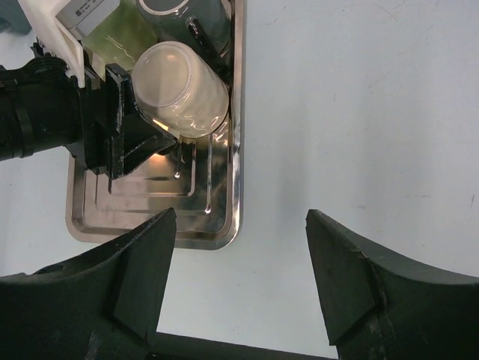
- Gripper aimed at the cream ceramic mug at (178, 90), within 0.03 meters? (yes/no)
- no
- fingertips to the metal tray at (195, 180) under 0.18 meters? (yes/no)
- no
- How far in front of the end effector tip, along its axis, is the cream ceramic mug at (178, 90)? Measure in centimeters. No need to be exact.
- roughly 17 centimeters
